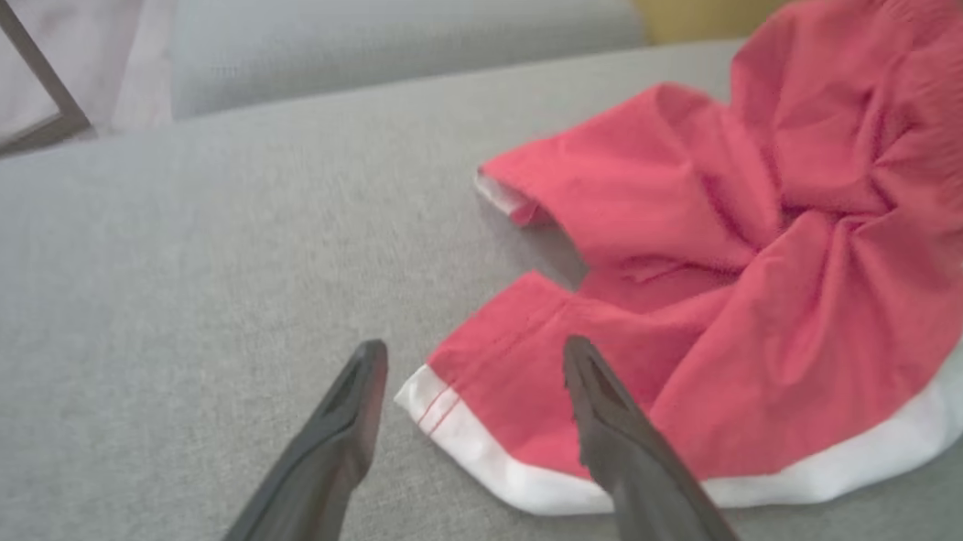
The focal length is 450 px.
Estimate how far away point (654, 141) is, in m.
0.164
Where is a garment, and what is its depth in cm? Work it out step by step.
Position in the image: (796, 230)
Opposite edges: (629, 100), (835, 496)
Size in the image = √((835 - 629)² + (496 - 100)²) = 446 px
Actual size ≈ 15.5 cm
Depth = focal length × actual size / size in the image = 450 × 15.5 / 446 = 15.6 cm
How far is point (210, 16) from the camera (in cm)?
45.0
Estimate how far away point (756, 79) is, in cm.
19.5
